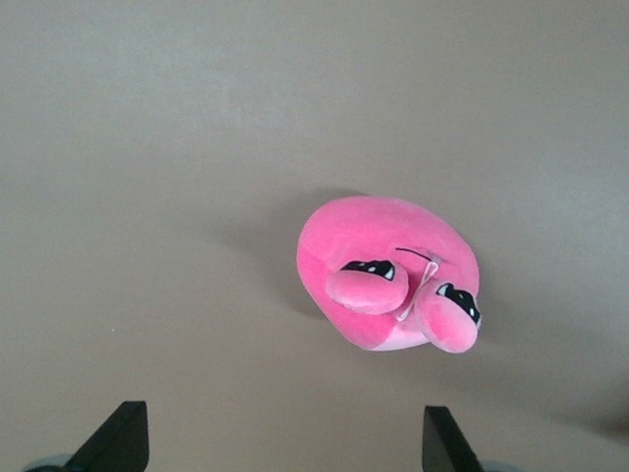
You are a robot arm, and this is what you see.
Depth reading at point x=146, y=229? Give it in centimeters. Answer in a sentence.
Seen from the camera, point x=146, y=229 lies at a depth of 54.2 cm.

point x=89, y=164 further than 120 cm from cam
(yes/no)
no

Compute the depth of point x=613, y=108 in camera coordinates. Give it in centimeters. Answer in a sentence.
The scene depth at point x=613, y=108 is 50.4 cm.

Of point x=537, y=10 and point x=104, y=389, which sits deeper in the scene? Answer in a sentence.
Checking point x=537, y=10 against point x=104, y=389, the farther from the camera turns out to be point x=104, y=389.

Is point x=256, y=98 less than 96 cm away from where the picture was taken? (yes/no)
yes

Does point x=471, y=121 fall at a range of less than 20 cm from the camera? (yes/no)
no

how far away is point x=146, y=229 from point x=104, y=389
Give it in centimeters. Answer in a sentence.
The actual distance between point x=104, y=389 and point x=146, y=229 is close to 21.1 cm.

